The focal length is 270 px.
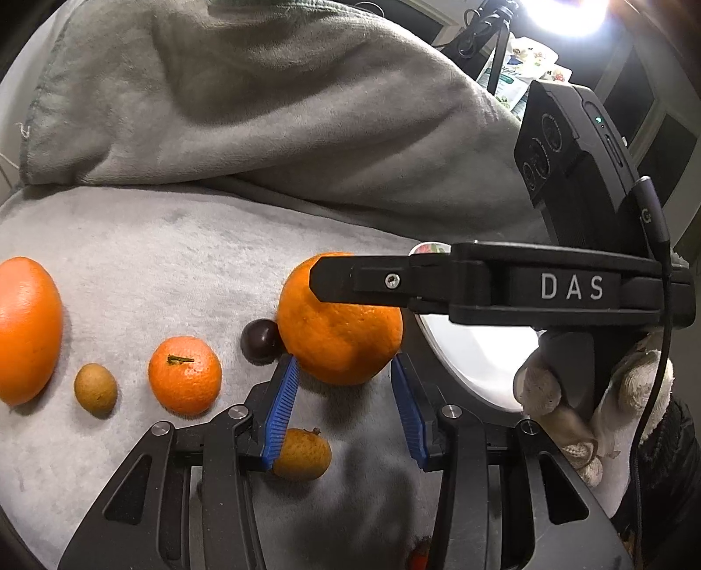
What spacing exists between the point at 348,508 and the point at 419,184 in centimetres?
26.5

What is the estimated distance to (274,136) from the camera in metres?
0.180

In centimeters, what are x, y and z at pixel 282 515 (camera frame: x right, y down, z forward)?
(-3.0, 10.5, 9.1)

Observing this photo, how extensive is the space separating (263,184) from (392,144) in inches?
4.82

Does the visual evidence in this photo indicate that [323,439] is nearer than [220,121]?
Yes

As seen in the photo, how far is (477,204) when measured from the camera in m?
0.275

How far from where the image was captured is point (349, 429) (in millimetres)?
136

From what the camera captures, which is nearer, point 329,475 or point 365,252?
point 329,475

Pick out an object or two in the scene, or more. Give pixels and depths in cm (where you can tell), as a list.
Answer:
- dark plum (260, 341): 13.3 cm
- rough yellowish fruit (302, 454): 9.9 cm
- mandarin (185, 375): 9.4 cm
- small brown fruit (95, 388)

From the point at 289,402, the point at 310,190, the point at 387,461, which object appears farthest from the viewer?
the point at 310,190

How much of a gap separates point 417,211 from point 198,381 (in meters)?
0.258

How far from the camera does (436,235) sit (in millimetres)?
315

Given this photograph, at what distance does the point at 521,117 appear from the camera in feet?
1.144

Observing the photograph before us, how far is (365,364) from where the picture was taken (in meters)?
0.119

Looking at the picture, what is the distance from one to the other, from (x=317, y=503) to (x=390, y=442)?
0.188 feet

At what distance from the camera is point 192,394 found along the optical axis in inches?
3.73

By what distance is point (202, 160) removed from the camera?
175 mm

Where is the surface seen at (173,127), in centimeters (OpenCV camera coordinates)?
(-14.0, -13.3, 15.6)
